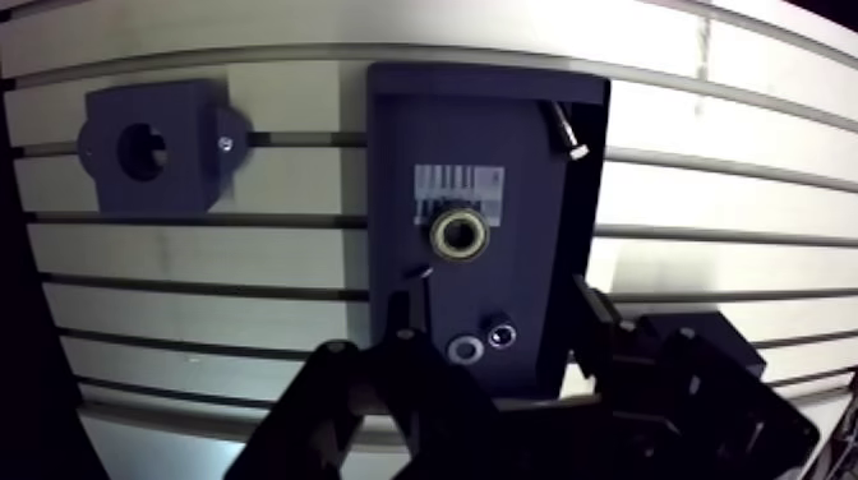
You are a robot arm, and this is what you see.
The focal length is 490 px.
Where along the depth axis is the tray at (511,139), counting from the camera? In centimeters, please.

Roughly 26.5 cm

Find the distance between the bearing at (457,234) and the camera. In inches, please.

Roughly 11.1 in

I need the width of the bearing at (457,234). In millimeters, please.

Roughly 34 mm

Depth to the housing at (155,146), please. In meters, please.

Roughly 0.267 m

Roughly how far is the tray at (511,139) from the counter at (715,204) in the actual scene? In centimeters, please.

Roughly 15.8 cm

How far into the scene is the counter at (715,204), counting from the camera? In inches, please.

Roughly 11.3 in

